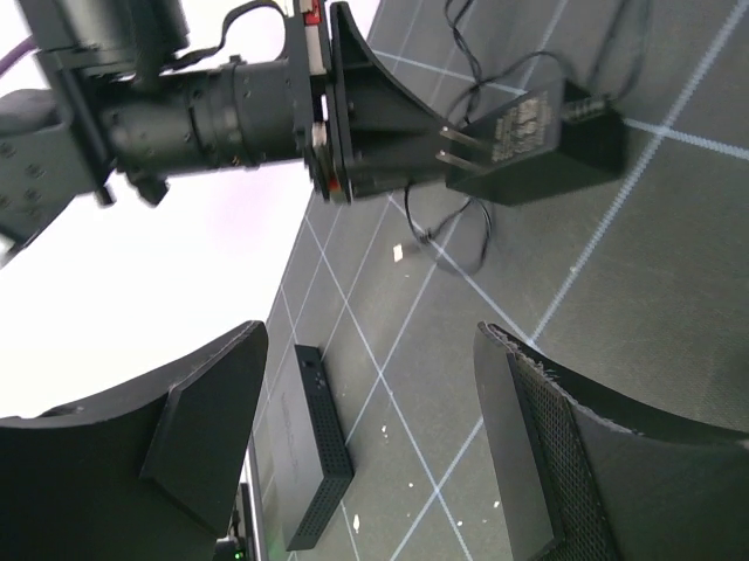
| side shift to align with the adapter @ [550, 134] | right by 3.0 inches |
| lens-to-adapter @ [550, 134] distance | 7.6 inches |
